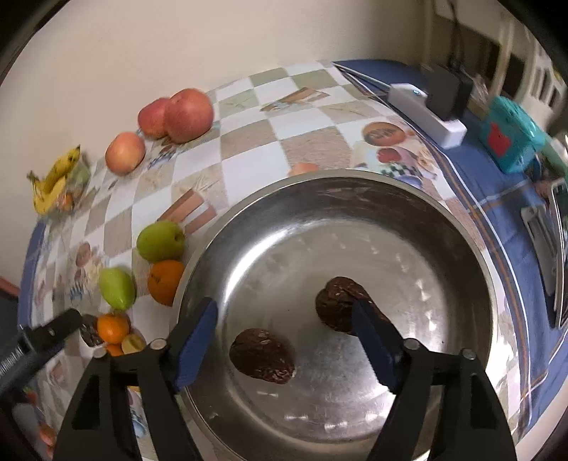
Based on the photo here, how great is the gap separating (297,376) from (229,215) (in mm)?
132

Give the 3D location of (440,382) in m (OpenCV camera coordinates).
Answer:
(0.055, 0.049, 0.050)

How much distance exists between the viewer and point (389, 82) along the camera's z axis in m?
0.27

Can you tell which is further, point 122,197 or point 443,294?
point 122,197

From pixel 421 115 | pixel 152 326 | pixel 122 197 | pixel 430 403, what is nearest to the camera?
pixel 430 403

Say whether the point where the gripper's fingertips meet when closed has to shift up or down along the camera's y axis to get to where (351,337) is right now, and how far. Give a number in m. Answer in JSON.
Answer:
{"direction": "down", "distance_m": 0.032}

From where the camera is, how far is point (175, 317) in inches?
5.41

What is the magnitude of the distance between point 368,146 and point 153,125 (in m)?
0.33

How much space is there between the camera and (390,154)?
19.2 cm

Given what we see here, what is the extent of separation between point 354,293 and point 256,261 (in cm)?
8.5

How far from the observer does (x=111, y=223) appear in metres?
0.24

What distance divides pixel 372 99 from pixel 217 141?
0.23 meters

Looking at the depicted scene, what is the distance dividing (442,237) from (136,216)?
324mm

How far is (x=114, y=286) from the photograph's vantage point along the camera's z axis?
0.16m

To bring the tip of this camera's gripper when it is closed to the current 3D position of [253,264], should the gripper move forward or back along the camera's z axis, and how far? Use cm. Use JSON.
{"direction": "forward", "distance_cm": 4.7}

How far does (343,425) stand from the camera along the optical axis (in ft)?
0.38

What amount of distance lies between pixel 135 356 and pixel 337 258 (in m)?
0.15

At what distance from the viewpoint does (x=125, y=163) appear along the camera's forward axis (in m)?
0.26

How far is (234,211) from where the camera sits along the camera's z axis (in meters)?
0.17

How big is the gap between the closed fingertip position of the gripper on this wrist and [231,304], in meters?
0.06

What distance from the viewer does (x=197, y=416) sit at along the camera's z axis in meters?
0.10

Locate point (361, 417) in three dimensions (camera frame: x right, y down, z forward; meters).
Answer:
(0.058, 0.128, 0.115)

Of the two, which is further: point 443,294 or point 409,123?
point 409,123

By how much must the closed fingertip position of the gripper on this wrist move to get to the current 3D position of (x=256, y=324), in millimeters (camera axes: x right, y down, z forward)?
(-21, 25, 30)

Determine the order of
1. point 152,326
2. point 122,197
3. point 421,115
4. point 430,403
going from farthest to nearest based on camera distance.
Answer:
point 122,197 > point 421,115 > point 152,326 > point 430,403

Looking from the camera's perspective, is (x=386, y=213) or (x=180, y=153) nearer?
(x=386, y=213)

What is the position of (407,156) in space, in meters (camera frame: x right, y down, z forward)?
(0.130, -0.092, 0.188)
